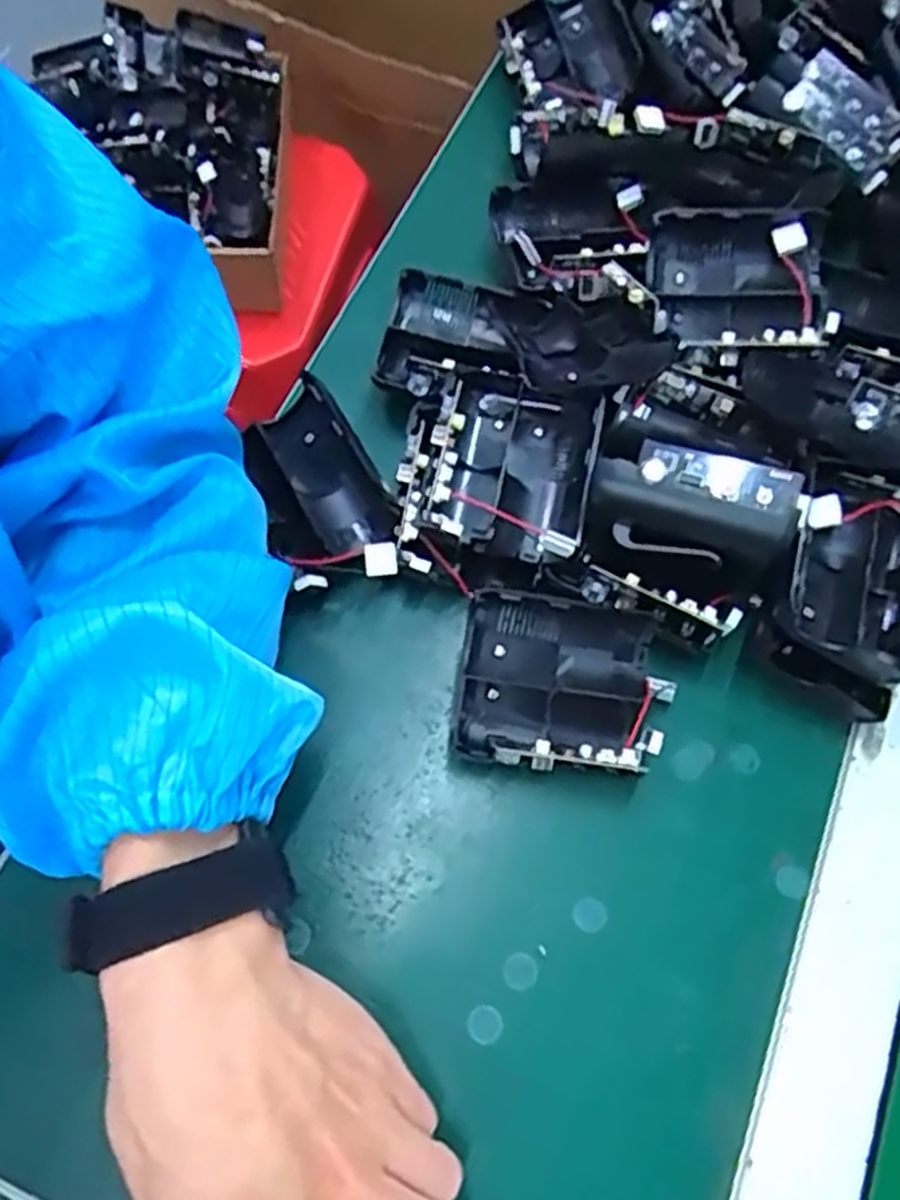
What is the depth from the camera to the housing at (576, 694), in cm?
36.1
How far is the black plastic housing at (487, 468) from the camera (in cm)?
37.6
